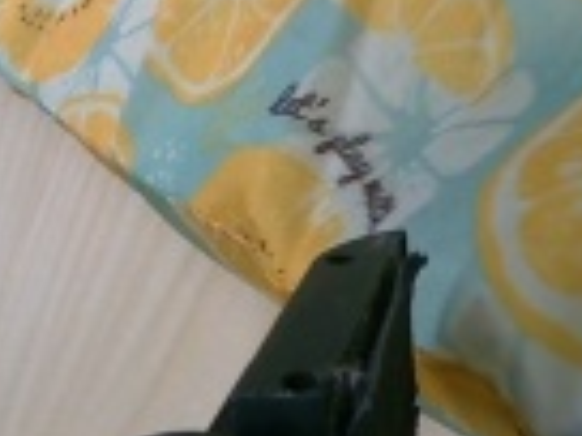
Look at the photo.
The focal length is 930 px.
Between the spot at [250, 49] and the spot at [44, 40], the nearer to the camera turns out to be the spot at [250, 49].
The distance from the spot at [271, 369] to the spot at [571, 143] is 3.4 inches.
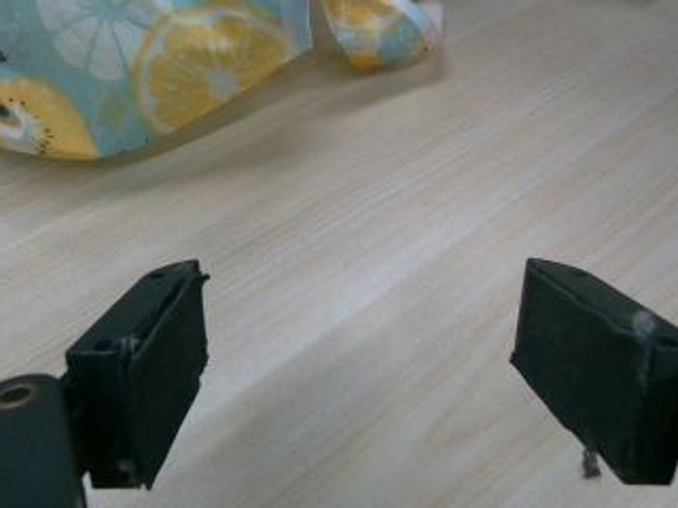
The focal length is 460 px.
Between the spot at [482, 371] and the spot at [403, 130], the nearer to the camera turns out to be the spot at [482, 371].
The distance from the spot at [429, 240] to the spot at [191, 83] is 3.7 inches.
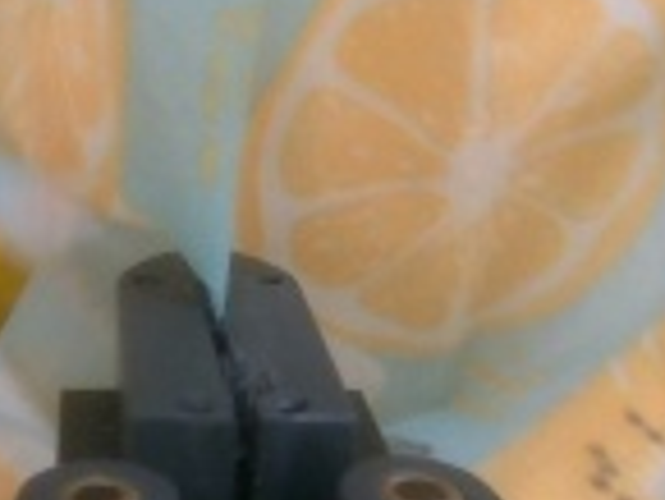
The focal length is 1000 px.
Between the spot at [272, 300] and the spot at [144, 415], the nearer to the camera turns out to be the spot at [144, 415].
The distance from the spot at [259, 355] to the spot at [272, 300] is 0.5 inches.
